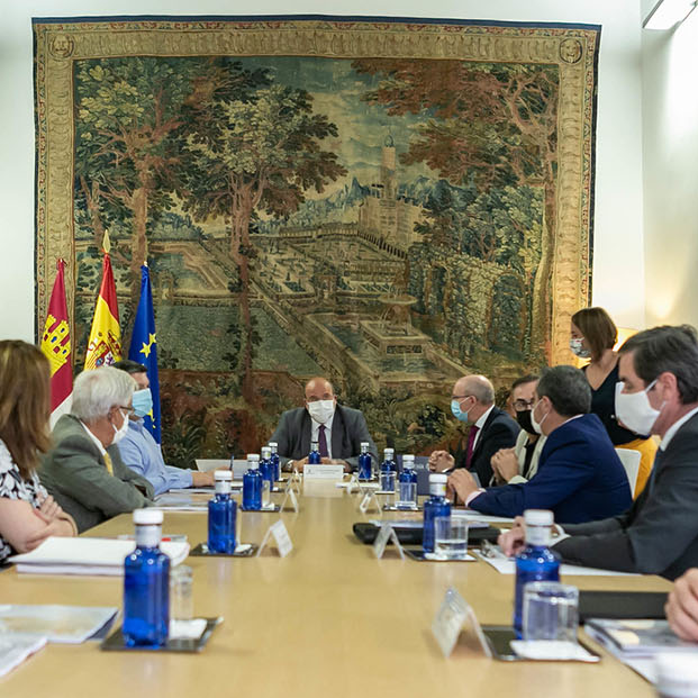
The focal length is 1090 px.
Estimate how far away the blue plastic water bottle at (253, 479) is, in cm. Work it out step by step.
Endpoints: (252, 453), (252, 510)
Real size ~ 22.6 cm
Apparent size = 510 - 453 = 57 px
Distance = focal length * real size / apparent size = 1090 * 22.6 / 57 = 432.2 cm
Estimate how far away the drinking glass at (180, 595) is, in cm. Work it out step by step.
Endpoints: (182, 563), (182, 620)
Real size ~ 10.0 cm
Apparent size = 620 - 563 = 57 px
Distance = focal length * real size / apparent size = 1090 * 10.0 / 57 = 191.2 cm
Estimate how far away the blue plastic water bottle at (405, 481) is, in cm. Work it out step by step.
Endpoints: (408, 453), (406, 509)
Real size ~ 23.7 cm
Apparent size = sqrt((408 - 406)**2 + (509 - 453)**2) = 56 px
Distance = focal length * real size / apparent size = 1090 * 23.7 / 56 = 461.3 cm
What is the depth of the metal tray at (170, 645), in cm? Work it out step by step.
Endpoints: (101, 643), (212, 634)
Real size ~ 18.1 cm
Apparent size = sqrt((212 - 101)**2 + (643 - 634)**2) = 111 px
Distance = focal length * real size / apparent size = 1090 * 18.1 / 111 = 177.7 cm
